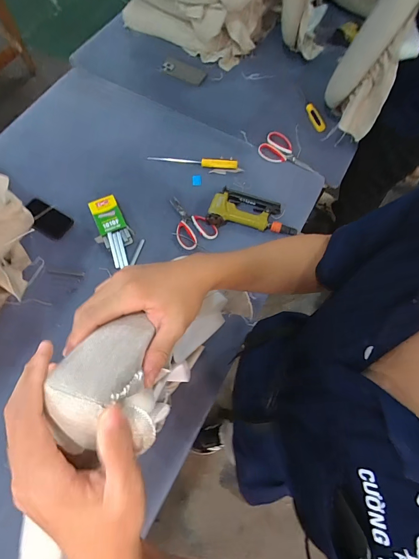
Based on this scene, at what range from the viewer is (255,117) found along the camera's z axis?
1084mm

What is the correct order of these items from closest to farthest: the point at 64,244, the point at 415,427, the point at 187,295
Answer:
the point at 415,427
the point at 187,295
the point at 64,244

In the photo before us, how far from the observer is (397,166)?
1.112 metres

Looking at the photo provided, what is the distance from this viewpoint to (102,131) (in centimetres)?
102.0

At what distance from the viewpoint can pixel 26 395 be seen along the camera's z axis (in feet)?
0.679

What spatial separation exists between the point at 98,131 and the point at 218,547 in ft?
5.451

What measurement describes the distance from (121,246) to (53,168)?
0.384 metres

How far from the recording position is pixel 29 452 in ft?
0.649

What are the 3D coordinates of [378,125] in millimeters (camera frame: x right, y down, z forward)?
(529, -480, 961)

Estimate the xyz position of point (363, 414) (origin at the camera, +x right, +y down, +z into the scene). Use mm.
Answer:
(114, 100, 229)

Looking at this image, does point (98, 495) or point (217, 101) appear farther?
point (217, 101)

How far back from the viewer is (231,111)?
1.066 meters

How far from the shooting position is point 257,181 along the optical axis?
947mm

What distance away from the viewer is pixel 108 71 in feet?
3.589

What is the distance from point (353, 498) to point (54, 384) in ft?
0.739

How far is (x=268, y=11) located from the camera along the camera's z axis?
1121mm

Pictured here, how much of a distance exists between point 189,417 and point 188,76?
1.130 m

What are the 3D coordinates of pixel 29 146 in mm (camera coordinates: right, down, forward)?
(-566, -418, 970)

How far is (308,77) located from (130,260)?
89.4 centimetres

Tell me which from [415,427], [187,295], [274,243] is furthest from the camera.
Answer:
[274,243]

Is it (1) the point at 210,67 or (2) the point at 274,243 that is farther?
(1) the point at 210,67

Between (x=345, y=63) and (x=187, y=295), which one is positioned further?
(x=345, y=63)

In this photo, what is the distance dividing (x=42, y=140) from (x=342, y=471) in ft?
3.781
